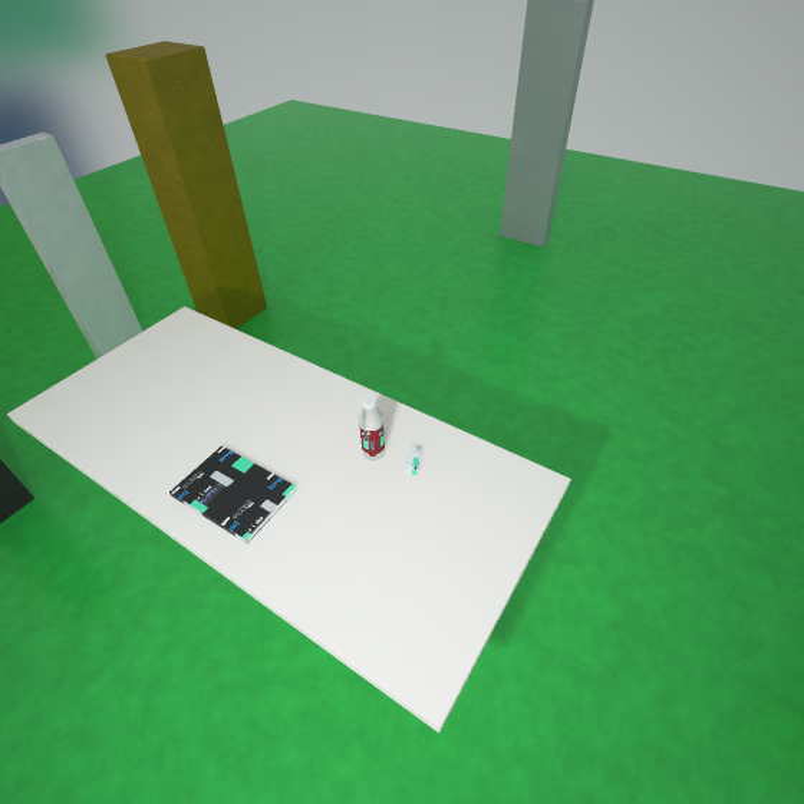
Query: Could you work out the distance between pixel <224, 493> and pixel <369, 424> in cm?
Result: 33
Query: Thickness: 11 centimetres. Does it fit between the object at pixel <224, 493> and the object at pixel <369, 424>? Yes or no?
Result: yes
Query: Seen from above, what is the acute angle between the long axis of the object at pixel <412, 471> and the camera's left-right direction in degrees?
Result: 82
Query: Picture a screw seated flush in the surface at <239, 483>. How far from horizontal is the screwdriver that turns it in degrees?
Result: 90
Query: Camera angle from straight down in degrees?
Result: 46
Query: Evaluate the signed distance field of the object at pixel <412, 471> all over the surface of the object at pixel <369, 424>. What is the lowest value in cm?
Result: 6
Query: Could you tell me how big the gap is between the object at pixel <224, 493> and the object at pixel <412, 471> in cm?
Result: 23
